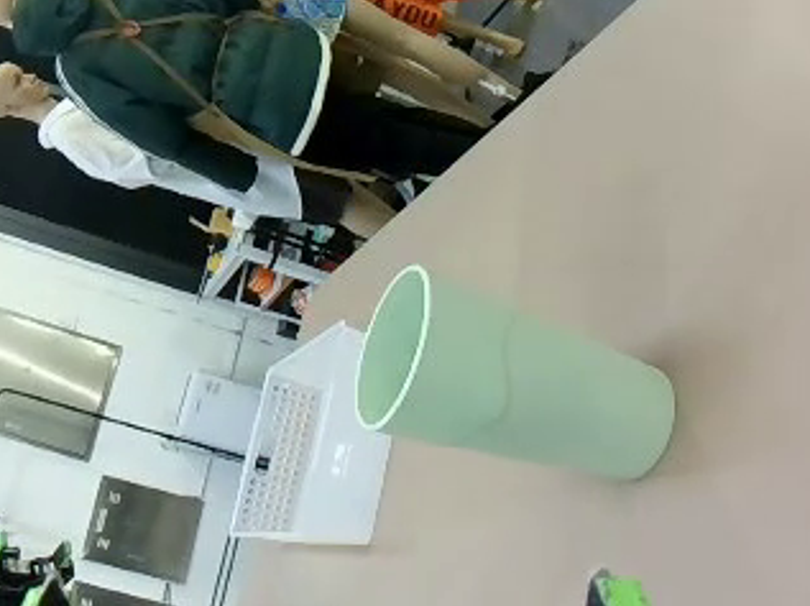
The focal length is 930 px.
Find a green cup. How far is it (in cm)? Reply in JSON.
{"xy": [463, 372], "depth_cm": 43.1}
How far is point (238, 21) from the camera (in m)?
2.171
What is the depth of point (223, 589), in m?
4.142
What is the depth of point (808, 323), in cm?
39.7
